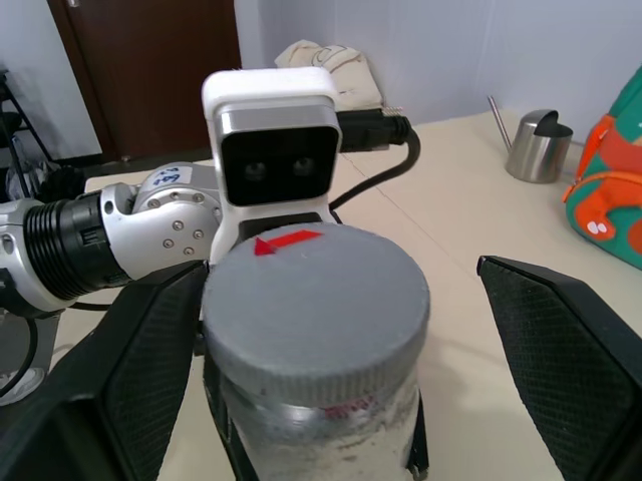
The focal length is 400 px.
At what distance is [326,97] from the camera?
0.429 feet

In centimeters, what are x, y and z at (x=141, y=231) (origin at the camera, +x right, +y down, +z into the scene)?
(-8.6, -0.4, 19.9)

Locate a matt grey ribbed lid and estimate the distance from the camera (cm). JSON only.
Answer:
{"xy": [316, 301], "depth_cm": 7.3}

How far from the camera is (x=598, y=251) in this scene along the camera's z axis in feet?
1.452

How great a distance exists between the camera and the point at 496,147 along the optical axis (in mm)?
672

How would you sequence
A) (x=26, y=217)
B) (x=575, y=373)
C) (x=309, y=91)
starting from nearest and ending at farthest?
(x=575, y=373)
(x=309, y=91)
(x=26, y=217)

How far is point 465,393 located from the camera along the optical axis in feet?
1.006

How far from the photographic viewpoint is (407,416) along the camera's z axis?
0.083m

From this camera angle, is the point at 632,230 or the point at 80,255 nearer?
the point at 80,255

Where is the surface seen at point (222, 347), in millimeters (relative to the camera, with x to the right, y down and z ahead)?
(-15, 18, 66)

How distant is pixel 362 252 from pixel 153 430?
0.052m

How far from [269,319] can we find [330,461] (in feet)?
0.102

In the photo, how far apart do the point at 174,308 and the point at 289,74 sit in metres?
0.086

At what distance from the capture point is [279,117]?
123 millimetres

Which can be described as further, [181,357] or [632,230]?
[632,230]

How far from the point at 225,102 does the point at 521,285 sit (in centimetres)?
9.6

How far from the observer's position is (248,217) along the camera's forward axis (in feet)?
0.511

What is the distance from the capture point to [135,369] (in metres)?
0.064
